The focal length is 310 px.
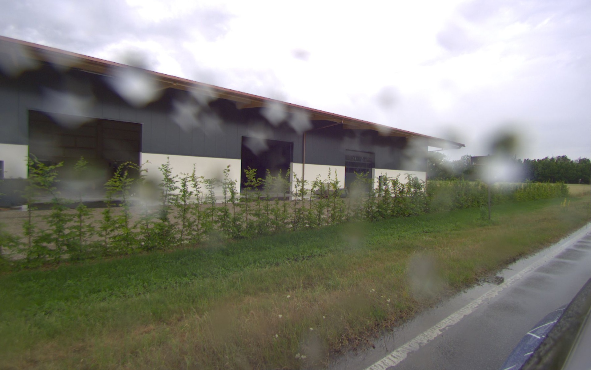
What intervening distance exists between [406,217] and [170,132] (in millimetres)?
17664

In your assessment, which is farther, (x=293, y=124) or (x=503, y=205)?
(x=293, y=124)

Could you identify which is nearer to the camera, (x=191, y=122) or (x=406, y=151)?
(x=191, y=122)

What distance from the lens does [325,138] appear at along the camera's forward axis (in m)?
33.3

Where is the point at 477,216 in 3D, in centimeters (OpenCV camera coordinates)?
(896, 160, 1468)

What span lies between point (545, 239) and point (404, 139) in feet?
125

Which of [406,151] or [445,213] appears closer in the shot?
[445,213]

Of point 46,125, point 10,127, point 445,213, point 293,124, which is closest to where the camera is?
point 445,213

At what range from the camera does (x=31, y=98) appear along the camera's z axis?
1751 centimetres

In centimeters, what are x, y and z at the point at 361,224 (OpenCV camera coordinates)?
(241, 143, 1049)

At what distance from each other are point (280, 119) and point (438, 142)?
30.0 metres

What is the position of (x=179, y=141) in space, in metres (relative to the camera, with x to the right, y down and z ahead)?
(-8.45, -2.92, 22.99)

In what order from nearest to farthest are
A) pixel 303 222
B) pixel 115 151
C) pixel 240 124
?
pixel 303 222, pixel 240 124, pixel 115 151

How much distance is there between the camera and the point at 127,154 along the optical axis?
40.4 m

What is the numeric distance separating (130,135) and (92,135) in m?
4.23

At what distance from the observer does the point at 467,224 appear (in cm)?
1160

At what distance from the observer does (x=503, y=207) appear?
19355 millimetres

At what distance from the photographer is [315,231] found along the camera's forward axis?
8.85 m

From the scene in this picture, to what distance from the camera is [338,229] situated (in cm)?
953

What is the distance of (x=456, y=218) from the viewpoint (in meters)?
13.6

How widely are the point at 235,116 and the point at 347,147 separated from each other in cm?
1503

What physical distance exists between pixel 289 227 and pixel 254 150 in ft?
149

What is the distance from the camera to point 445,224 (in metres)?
12.0
